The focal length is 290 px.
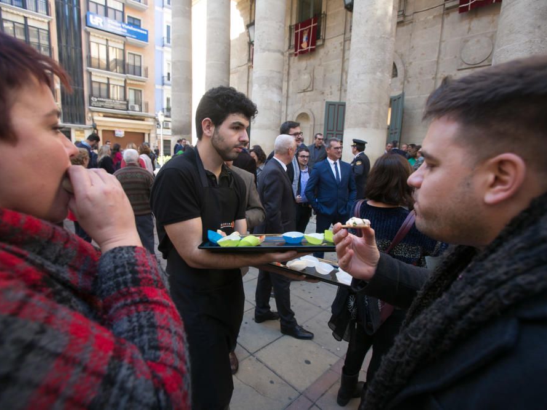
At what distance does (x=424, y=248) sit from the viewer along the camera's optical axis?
2216 millimetres

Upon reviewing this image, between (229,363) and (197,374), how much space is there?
20 cm

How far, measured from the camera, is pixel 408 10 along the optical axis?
10752mm

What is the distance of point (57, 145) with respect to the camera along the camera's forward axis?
0.84m

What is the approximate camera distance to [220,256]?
5.39 feet

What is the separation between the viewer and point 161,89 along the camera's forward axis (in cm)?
3276

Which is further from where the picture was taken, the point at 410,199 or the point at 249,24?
the point at 249,24

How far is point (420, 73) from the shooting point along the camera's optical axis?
10.6m

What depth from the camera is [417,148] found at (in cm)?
828

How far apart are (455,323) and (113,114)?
3249 cm

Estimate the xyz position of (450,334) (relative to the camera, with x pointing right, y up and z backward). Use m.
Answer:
(0.43, -0.31, -0.71)

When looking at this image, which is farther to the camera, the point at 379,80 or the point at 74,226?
the point at 379,80

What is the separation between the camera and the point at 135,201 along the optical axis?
4.30m

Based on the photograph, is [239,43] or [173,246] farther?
[239,43]

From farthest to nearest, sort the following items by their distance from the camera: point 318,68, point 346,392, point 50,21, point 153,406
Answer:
1. point 50,21
2. point 318,68
3. point 346,392
4. point 153,406

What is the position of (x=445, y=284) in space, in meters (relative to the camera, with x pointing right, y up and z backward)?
(0.63, -0.29, -1.08)

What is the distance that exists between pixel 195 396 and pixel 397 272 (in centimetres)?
135

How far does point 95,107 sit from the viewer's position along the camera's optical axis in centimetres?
2607

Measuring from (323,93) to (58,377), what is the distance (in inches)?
553

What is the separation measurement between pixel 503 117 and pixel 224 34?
12.6 m

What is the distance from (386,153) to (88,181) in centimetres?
235

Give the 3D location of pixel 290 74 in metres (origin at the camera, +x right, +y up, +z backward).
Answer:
(0.85, 6.47, -14.51)

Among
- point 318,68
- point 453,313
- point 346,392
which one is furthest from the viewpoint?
point 318,68
